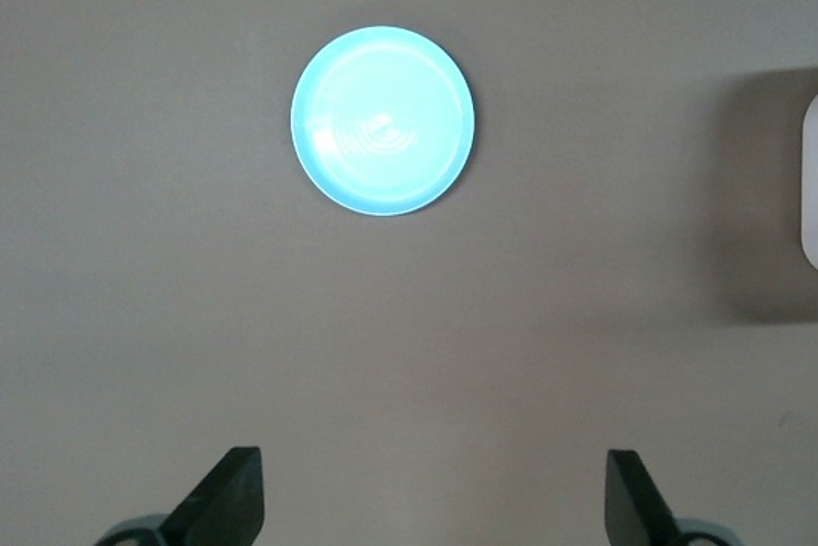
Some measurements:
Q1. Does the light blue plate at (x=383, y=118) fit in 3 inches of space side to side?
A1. No

